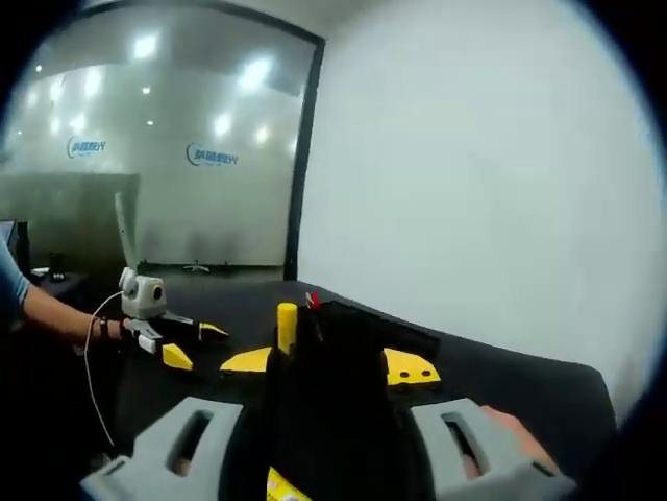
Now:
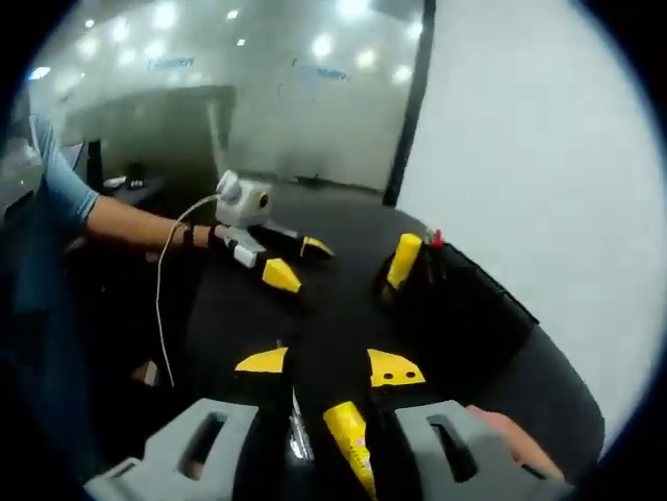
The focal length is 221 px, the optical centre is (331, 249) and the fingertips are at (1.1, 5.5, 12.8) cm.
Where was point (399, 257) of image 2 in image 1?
[281, 324]
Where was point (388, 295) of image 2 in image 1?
[285, 361]
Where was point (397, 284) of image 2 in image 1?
[287, 348]
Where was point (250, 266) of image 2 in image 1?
[153, 352]
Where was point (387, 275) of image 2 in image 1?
[277, 342]
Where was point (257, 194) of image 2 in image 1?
[150, 287]
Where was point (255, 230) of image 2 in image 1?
[155, 320]
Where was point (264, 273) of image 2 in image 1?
[163, 357]
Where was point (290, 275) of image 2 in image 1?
[183, 356]
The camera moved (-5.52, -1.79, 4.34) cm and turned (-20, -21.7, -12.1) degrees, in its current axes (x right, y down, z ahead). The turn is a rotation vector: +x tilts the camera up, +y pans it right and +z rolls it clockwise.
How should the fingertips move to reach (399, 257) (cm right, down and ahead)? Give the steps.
Match in image 1: (281, 324)
Lens distortion: too large to triangulate
Depth by eye: about 30.1 cm
Right of the camera: about 9.6 cm
Down from the camera: about 1.1 cm
From the fingertips = (right, down, depth) - fingertips = (9.6, 1.1, 30.1) - (1.1, 5.5, 12.8) = (8.5, -4.4, 17.3) cm
Between the fingers? no
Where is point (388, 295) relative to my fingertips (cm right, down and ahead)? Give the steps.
Match in image 1: (285, 361)
Lens distortion: too large to triangulate
Depth by eye: about 34.4 cm
Right of the camera: about 9.2 cm
Down from the camera: about 7.5 cm
From the fingertips = (right, down, depth) - fingertips = (9.2, 7.5, 34.4) - (1.1, 5.5, 12.8) = (8.1, 2.0, 21.6) cm
Between the fingers? no
